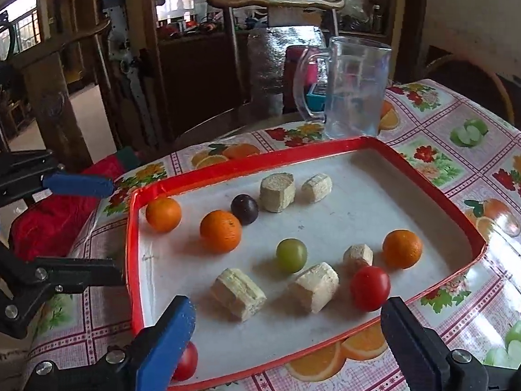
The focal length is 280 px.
Once the picture is given a quarter turn to the right, is the red tomato at <370, 281> positioned higher or lower than the dark purple fruit at <245, 208>?
lower
If sunlight bounced off a mirror at the bumpy orange at <219, 230> and landed on the red tomato at <370, 281>, which way in the frame would the reflected light travel, right or left?
right
